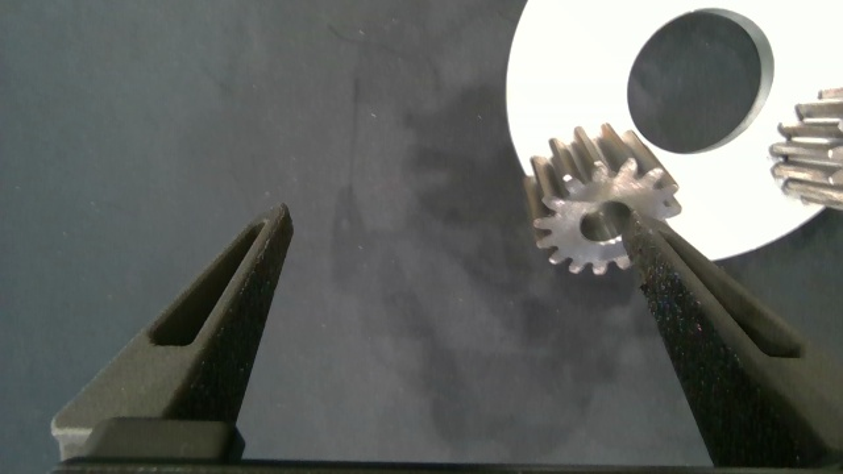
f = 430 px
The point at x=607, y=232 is five centimetres above the table.
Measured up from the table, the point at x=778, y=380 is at eleven centimetres.
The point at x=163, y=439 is fourteen centimetres above the table.
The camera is eighteen centimetres above the table.
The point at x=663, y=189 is six centimetres above the table.
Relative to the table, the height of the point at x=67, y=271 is zero centimetres.
